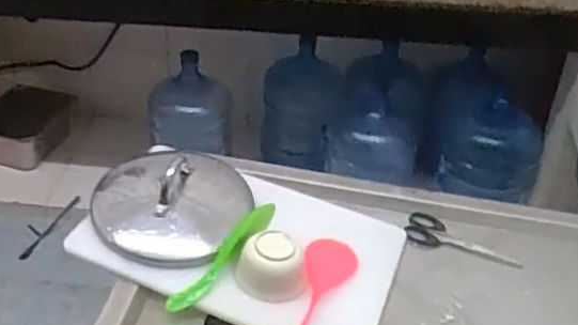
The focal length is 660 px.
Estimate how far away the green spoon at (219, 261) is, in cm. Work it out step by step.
Edges: (272, 203), (171, 312)
Real size across the line of sight ≈ 18.4 cm
Size in pixels = √((272 − 171)² + (312 − 203)²) = 149 px
Depth = focal length × real size / size in pixels = 660 × 18.4 / 149 = 81.5 cm
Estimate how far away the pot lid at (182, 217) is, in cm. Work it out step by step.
Edges: (89, 206), (255, 206)
Real size across the line of sight ≈ 22.9 cm
Size in pixels = 255 − 89 = 166 px
Depth = focal length × real size / size in pixels = 660 × 22.9 / 166 = 91.0 cm
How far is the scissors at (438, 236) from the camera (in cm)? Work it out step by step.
Edges: (404, 227), (522, 267)
Real size across the line of sight ≈ 17.2 cm
Size in pixels = √((522 − 404)² + (267 − 227)²) = 125 px
Depth = focal length × real size / size in pixels = 660 × 17.2 / 125 = 90.8 cm
